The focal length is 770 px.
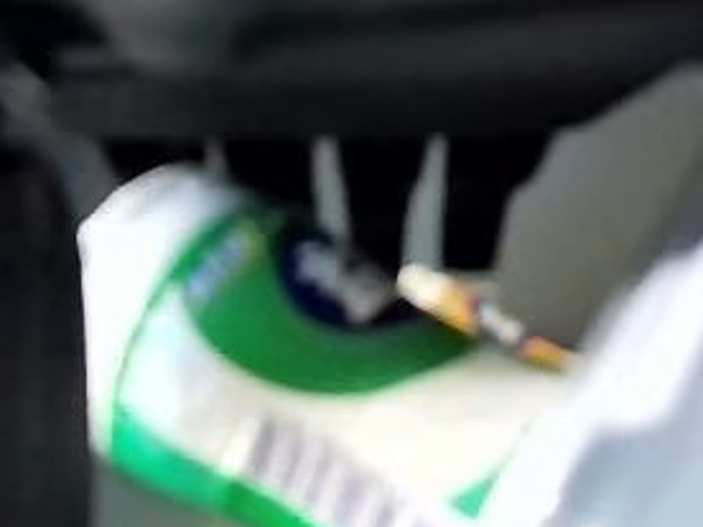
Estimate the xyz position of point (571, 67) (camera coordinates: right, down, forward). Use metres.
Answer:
(0.016, -0.015, 0.057)

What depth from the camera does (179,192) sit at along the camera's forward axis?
0.389ft

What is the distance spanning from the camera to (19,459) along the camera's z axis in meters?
0.066

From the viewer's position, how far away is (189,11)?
51 mm

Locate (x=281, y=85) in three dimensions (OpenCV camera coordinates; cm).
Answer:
(-0.5, -1.3, 5.8)

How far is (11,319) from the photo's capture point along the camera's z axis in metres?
0.062

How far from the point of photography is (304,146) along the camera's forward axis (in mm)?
119

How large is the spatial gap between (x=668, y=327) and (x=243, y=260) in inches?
2.51

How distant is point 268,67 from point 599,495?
0.042 meters

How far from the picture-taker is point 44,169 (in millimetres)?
63

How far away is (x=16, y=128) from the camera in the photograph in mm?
62

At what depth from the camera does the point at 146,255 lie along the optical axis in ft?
0.373

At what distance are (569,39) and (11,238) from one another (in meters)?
0.044

